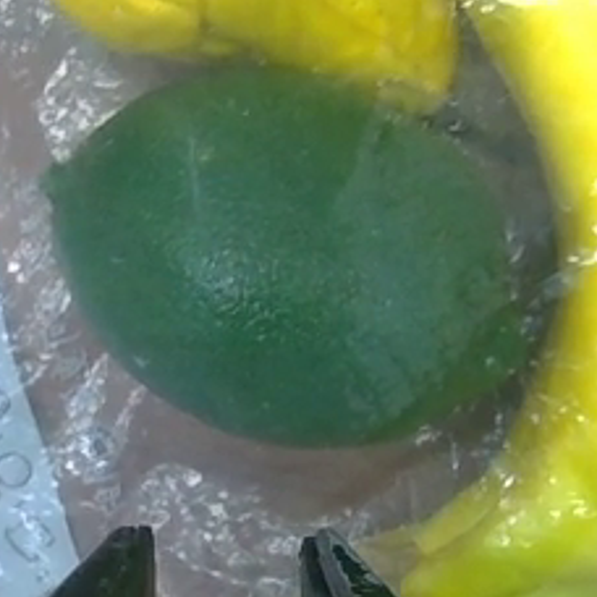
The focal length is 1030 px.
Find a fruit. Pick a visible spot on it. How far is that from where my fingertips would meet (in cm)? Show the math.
Where the fingertips would meet: pixel (223, 549), depth ≈ 14.9 cm
Fruit: pixel (284, 252), depth ≈ 16.2 cm
Ahead = object depth - fingertip depth = 16.2 - 14.9 = 1.3 cm
Right of the fingertips ≈ 0.9 cm
Down from the fingertips ≈ -4.5 cm
Distance = √(ahead² + right² + down²) = √(1.3² + 0.9² + (-4.5)²) = 4.8 cm
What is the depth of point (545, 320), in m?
0.164
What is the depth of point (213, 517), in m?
0.238
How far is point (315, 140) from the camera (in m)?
0.164
